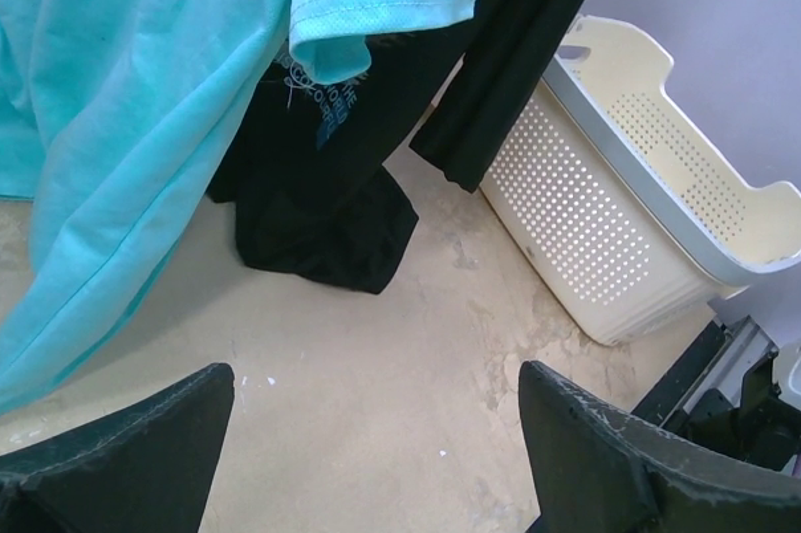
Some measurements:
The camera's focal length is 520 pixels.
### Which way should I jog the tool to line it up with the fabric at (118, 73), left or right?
Left.

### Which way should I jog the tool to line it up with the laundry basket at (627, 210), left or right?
Right.

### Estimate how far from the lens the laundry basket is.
0.51 m.

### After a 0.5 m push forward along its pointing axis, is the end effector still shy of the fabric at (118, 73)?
No.

